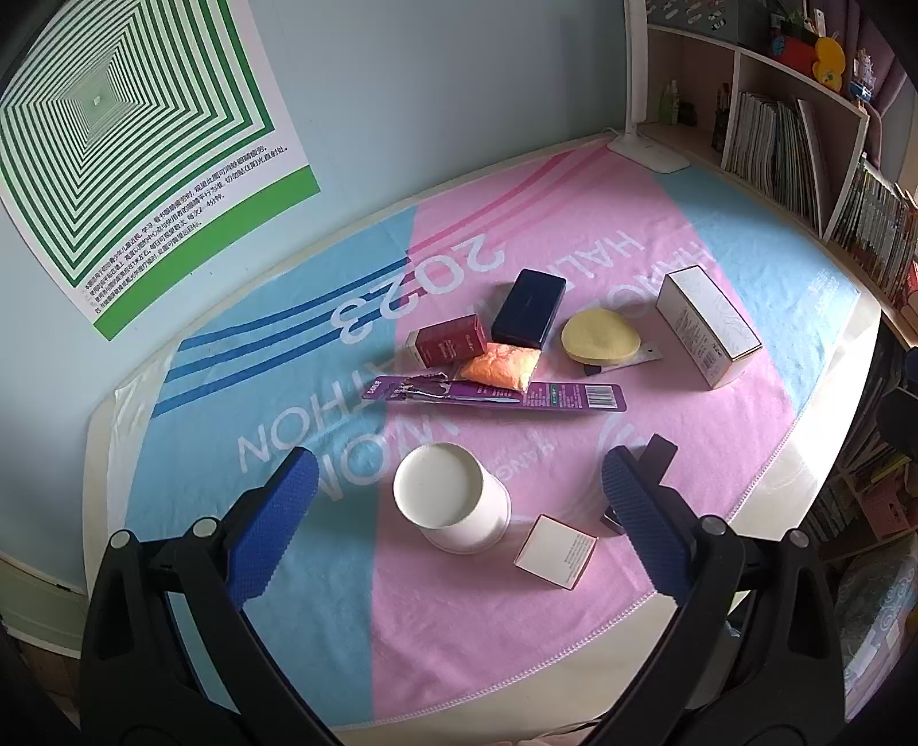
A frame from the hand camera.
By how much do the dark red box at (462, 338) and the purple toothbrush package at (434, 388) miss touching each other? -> About 10 mm.
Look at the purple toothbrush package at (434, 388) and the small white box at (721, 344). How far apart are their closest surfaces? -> About 81 mm.
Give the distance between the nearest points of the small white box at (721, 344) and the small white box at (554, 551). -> About 175 mm.
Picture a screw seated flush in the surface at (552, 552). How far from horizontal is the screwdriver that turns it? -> About 90 degrees.
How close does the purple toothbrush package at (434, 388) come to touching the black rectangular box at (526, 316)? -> About 32 mm.
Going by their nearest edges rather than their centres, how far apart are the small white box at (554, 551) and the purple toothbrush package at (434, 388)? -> About 92 mm.
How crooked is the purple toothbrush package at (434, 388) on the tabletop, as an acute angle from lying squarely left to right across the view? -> About 8 degrees.
